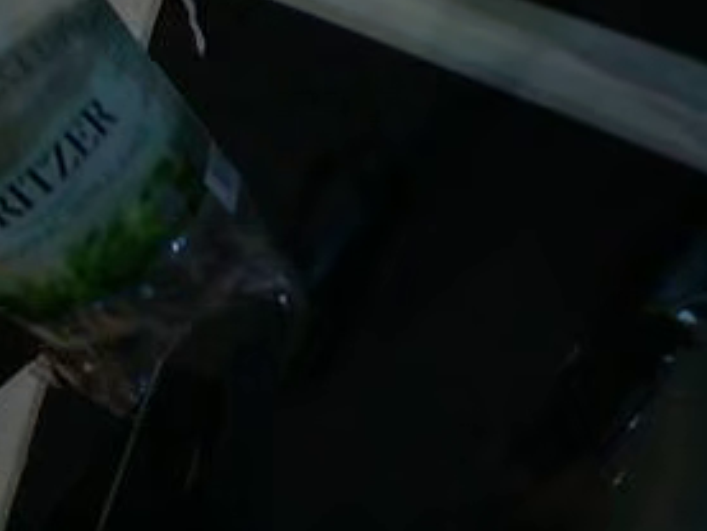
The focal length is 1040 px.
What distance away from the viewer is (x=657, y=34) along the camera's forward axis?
57.5 cm

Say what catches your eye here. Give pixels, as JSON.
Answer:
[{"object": "green-and-white label", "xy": [39, 185]}]

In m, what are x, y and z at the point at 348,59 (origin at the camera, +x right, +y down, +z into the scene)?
(-0.003, -0.136, 0.675)

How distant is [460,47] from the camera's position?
636 millimetres

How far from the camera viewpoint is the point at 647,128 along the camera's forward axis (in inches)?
23.54

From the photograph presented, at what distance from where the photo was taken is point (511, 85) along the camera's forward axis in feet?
2.061

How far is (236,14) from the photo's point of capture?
27.72 inches

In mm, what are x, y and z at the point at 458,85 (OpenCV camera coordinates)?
(66, -114, 645)

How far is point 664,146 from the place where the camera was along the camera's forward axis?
59.4 cm

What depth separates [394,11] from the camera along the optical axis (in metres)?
0.649

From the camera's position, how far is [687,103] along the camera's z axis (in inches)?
22.96
